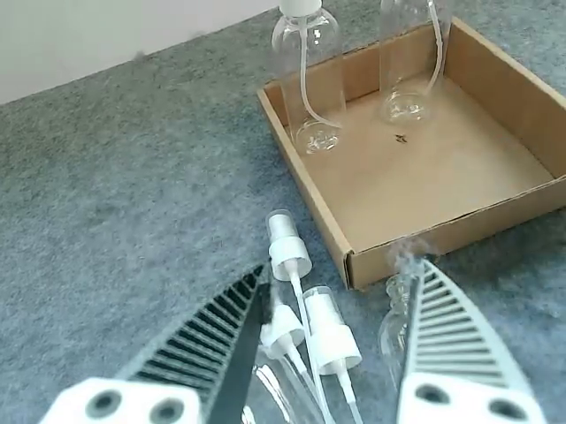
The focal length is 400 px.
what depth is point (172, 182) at 12.0in
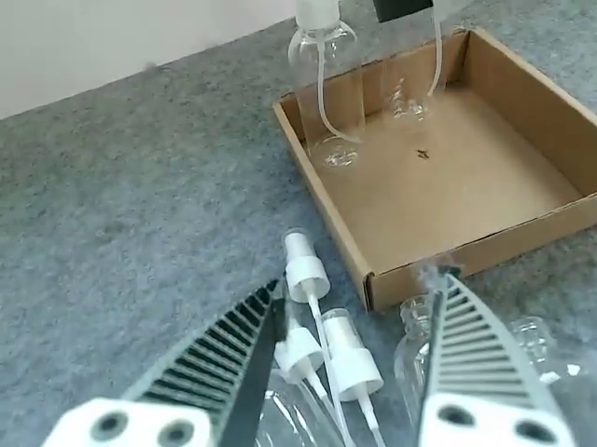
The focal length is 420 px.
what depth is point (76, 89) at 16.5in
